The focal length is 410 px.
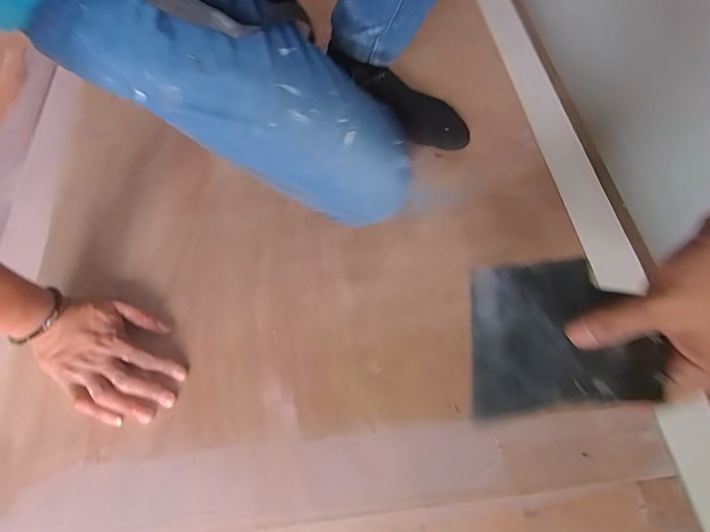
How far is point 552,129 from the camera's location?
1.919 ft

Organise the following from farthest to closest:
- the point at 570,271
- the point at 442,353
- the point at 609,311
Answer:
the point at 442,353 → the point at 570,271 → the point at 609,311

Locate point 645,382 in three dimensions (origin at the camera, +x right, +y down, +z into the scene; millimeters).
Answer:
(182, 73, 258)

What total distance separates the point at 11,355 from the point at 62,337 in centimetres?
7.6

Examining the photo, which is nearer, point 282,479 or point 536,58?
point 282,479

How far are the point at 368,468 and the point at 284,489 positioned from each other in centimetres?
8.7

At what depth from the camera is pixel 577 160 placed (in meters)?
0.54

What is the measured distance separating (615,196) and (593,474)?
306 millimetres

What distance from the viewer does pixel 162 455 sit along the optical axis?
0.43 meters

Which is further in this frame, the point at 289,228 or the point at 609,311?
the point at 289,228

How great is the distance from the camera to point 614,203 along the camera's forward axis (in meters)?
0.48

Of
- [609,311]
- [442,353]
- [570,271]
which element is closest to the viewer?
[609,311]

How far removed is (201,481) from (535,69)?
0.69 meters

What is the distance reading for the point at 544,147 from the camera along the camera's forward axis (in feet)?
1.99

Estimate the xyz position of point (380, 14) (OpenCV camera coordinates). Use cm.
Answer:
(3.0, -30.1, 49.1)

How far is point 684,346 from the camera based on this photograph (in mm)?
239

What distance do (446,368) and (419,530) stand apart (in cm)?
16.3

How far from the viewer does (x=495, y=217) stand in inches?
22.35

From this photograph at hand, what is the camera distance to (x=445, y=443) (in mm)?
429

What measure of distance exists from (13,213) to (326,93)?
468 millimetres

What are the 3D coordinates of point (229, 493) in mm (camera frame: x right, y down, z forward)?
(-126, 229, 414)

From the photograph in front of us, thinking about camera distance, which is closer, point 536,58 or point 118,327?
point 118,327

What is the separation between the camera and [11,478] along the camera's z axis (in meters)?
0.42
